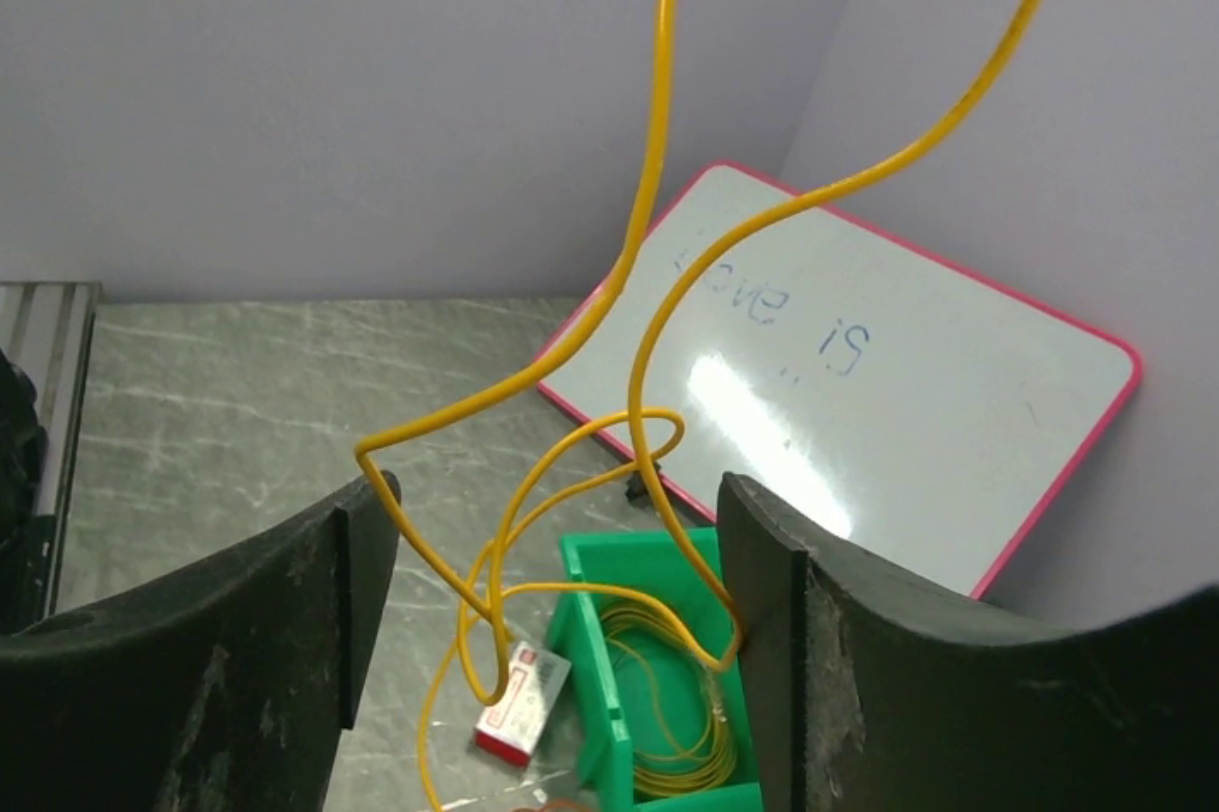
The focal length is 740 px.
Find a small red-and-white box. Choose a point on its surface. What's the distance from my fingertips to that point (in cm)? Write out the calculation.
Where the fingertips would meet: at (556, 492), depth ~ 14.9 cm
Small red-and-white box: at (509, 725), depth ~ 44.4 cm
Forward = object depth - fingertip depth = 44.4 - 14.9 = 29.5 cm
Right of the fingertips ~ -4.0 cm
Down from the fingertips ~ 17.8 cm
Total distance = sqrt(forward**2 + right**2 + down**2) = sqrt(29.5**2 + (-4.0)**2 + 17.8**2) = 34.7 cm
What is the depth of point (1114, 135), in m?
0.555
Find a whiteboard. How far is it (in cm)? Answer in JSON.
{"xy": [876, 384], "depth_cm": 60.5}
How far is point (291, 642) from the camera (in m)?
0.093
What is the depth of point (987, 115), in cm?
64.6
